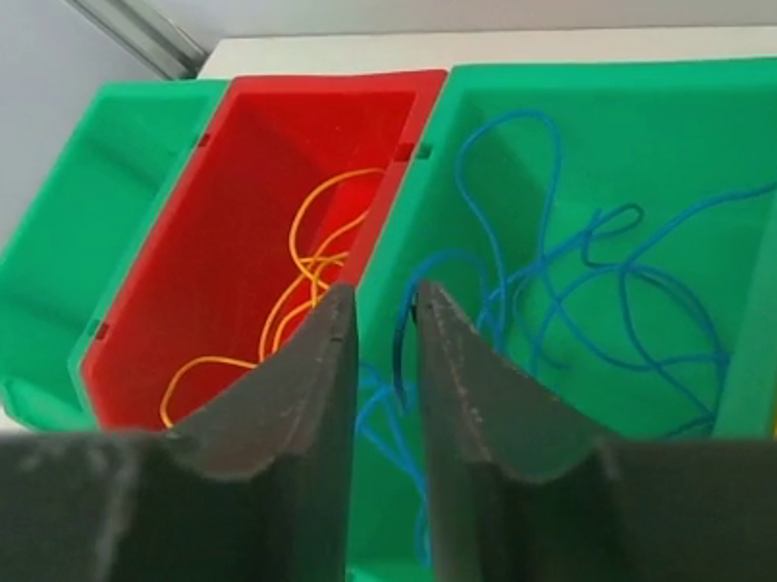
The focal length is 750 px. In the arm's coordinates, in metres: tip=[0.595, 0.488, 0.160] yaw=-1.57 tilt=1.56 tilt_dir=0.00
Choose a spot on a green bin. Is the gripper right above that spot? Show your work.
Green bin: pixel (621, 70)
Spot straight below the gripper: (499, 393)
Offset right in the image ≈ 0.049 m
Offset up in the image ≈ 0.086 m
Image right, in the arm's axes = (cos(yaw), sin(yaw)) = (cos(-1.57), sin(-1.57)) = (0.001, -1.000)
Image up, in the arm's axes = (-sin(yaw), cos(yaw)) = (1.000, 0.001)
Move = offset right × image right + offset up × image up = 0.049 × (0.001, -1.000) + 0.086 × (1.000, 0.001) = (0.086, -0.049) m
Goal = tip + move = (0.595, 0.488) + (0.086, -0.049) = (0.681, 0.439) m
Length of the move = √(0.086² + (-0.049)²) = 0.099 m
Lined up (within 0.02 m)? 0.099 ≥ 0.02, so no
